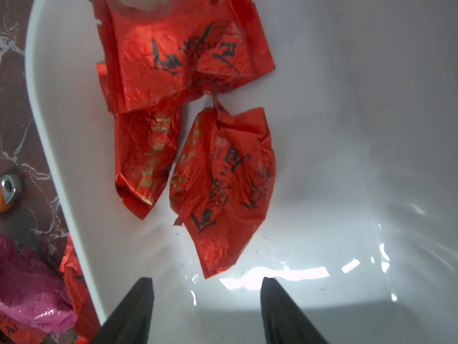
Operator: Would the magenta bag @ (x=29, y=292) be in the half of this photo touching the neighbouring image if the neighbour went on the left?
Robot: yes
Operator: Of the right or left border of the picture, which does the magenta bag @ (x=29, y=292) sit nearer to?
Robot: left
